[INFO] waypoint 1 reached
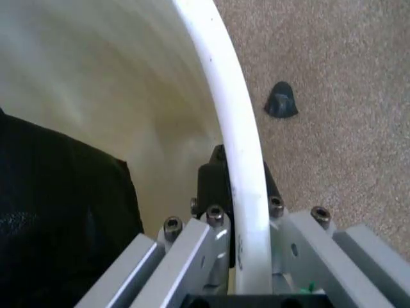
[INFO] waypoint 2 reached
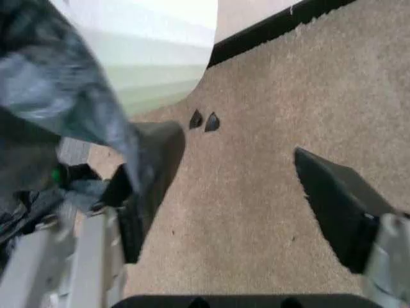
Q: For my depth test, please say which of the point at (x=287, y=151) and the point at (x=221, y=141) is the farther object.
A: point at (x=221, y=141)
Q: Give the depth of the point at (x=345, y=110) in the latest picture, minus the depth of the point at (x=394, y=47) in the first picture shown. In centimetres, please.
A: 15.8
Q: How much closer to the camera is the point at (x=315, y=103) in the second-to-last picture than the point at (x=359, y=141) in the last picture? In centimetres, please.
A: 10.4
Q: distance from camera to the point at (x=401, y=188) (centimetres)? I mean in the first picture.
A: 26.3
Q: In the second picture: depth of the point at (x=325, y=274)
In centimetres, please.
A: 35.8
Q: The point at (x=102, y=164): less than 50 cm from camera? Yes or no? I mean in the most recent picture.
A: No
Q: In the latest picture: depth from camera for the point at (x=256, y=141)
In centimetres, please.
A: 50.3
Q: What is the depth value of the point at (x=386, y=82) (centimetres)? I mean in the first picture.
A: 27.2
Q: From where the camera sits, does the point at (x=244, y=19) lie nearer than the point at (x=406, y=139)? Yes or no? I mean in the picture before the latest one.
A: No
